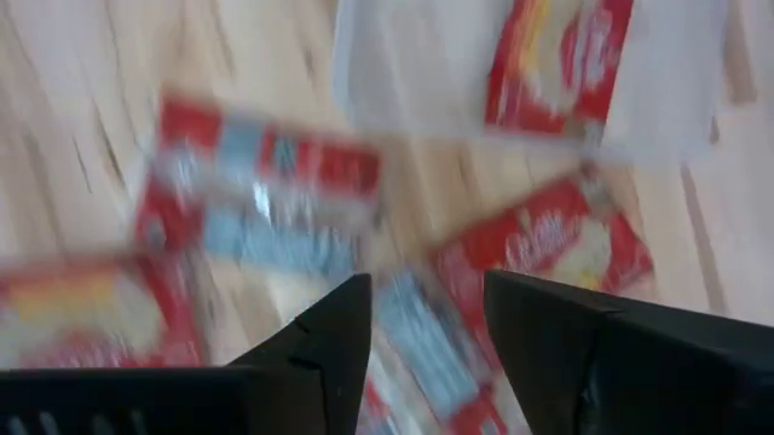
- With axes x right, y down, z forward, give the vector in cm that goes from the camera to the small red packet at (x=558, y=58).
= (13.3, -12.9, 30.9)
